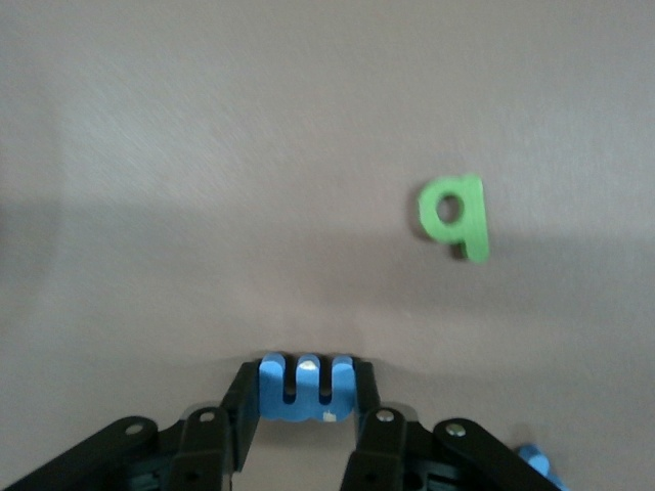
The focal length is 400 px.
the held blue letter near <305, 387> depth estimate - 15 cm
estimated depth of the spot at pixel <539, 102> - 15 cm
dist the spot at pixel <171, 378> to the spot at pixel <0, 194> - 10 cm
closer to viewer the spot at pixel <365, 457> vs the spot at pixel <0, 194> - the spot at pixel <365, 457>
